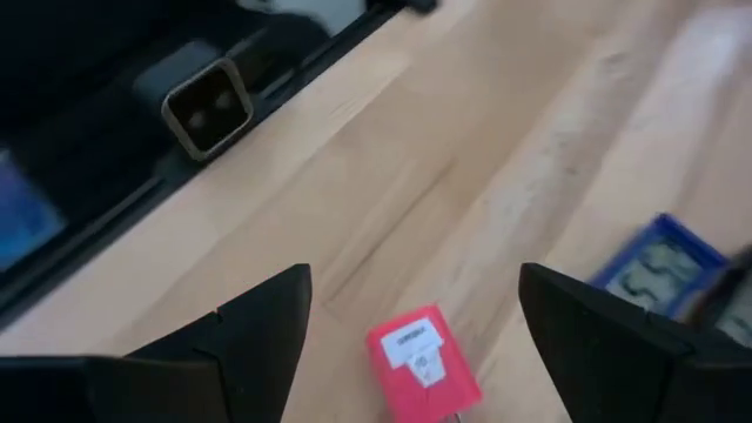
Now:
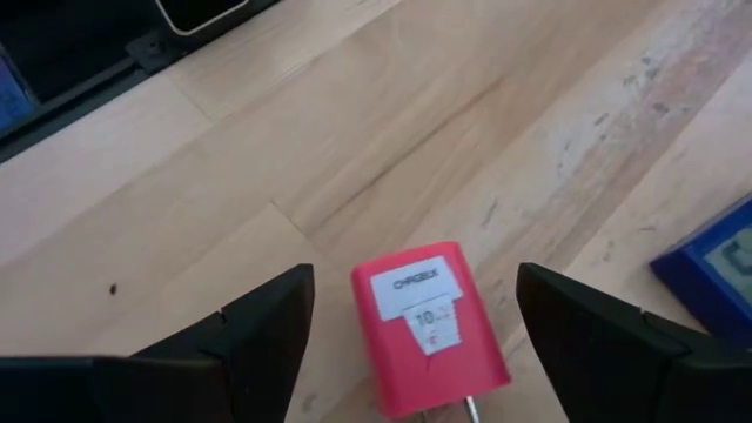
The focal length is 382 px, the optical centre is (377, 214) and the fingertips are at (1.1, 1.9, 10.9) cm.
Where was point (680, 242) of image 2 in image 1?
[590, 279]
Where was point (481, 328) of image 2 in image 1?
[458, 363]
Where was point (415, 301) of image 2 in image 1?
[412, 352]
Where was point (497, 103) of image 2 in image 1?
[451, 183]
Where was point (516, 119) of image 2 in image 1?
[467, 193]
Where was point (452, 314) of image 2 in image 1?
[438, 356]
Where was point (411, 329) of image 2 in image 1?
[413, 372]
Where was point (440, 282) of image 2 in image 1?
[427, 335]
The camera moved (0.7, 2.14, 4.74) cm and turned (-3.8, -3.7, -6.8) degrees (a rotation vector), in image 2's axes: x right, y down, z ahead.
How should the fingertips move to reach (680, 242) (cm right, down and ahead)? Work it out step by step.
Match in image 1: (590, 279)
Lens distortion: small
With the camera's turn undone = (590, 279) rotated by (3.8, 3.7, 6.8) degrees = (613, 282)
Disparity in x = 613 - 680 = -67 px
Pixels from centre = 613 - 377 = 236 px
Depth = (focal length * move right - pixels from centre * move ahead) / disparity = (382 * 0.7 - 236 * 4.74) / (-67) = (267.4 - 1118.64) / (-67) = -851.24 / (-67) = 12.7 cm
Right of the camera = (x - centre x) * depth / focal length = (680 - 377) * 12.7 / 382 = 10.1 cm
Down from the camera = (y - centre y) * depth / focal length = (242 - 214) * 12.7 / 382 = 0.9 cm
From the fingertips = (right, down, depth) - fingertips = (10.1, 0.9, 12.7) - (1.1, 1.9, 10.9) = (9.0, -1.0, 1.8) cm
If I closed now, would that point be between the fingertips? no
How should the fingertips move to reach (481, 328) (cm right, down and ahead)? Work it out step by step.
Match in image 1: (458, 363)
Lens distortion: small, but the shift is too small to rely on once the turn is undone
Depth ~ 9.1 cm
Right of the camera = (x - centre x) * depth / focal length = (481 - 377) * 9.1 / 382 = 2.5 cm
Down from the camera = (y - centre y) * depth / focal length = (328 - 214) * 9.1 / 382 = 2.7 cm
From the fingertips = (right, down, depth) - fingertips = (2.5, 2.7, 9.1) - (1.1, 1.9, 10.9) = (1.4, 0.8, -1.8) cm
If I closed now, would that point be between the fingertips? yes
